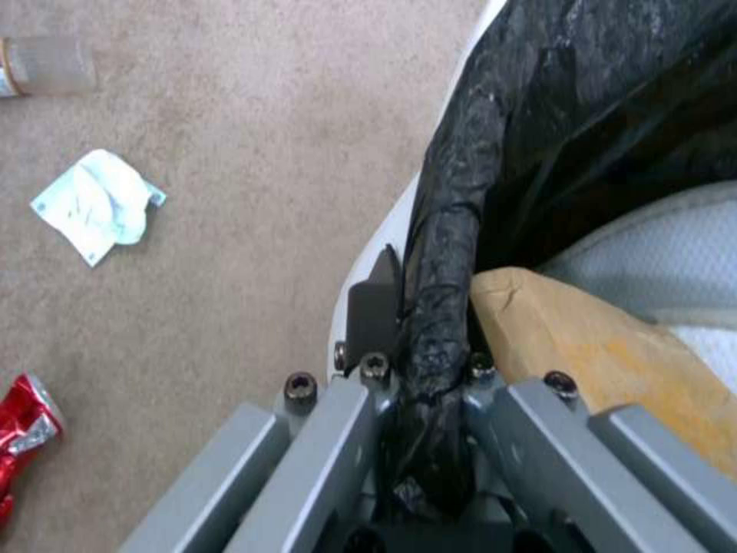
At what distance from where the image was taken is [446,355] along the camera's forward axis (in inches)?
3.87

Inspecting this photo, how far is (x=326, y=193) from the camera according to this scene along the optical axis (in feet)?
1.729

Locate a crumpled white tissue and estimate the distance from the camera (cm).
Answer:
[100,203], 42.8 cm

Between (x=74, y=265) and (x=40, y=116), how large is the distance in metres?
0.172

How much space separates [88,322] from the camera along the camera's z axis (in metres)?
0.399

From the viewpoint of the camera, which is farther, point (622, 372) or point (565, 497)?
point (622, 372)

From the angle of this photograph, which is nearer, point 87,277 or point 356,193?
point 87,277

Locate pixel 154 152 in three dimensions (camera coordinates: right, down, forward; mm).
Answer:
(-277, -121, 488)

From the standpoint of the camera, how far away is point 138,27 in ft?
1.818

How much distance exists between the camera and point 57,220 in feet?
1.390

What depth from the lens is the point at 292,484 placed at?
6.6 cm

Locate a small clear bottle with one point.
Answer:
(47, 64)

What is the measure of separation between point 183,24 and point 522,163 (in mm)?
617

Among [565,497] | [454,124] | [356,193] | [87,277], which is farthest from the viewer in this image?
[356,193]

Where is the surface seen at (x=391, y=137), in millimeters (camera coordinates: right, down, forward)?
(39, -164, 592)

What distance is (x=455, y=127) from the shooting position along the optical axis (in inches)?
4.53

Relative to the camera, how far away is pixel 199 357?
413 millimetres

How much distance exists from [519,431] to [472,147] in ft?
0.204

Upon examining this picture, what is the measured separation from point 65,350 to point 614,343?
47.4 centimetres
